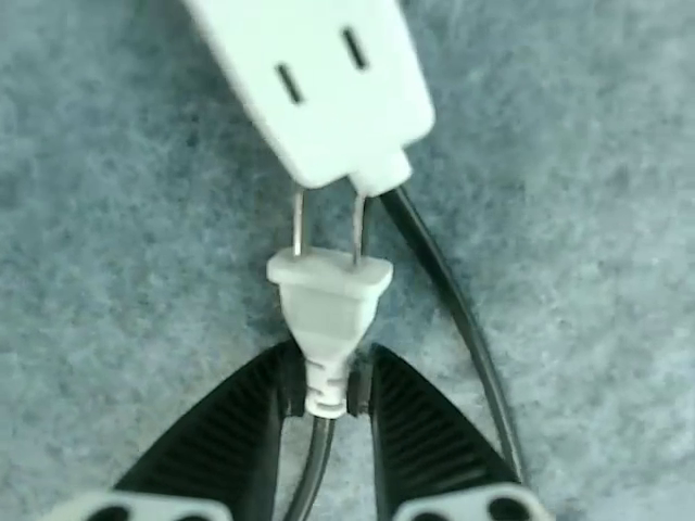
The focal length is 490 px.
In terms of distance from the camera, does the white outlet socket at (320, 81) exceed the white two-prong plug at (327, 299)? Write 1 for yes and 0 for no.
0
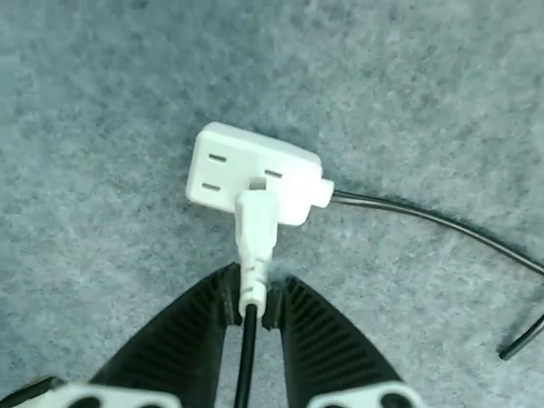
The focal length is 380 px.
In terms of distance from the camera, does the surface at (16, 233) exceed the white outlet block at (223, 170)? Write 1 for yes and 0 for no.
1
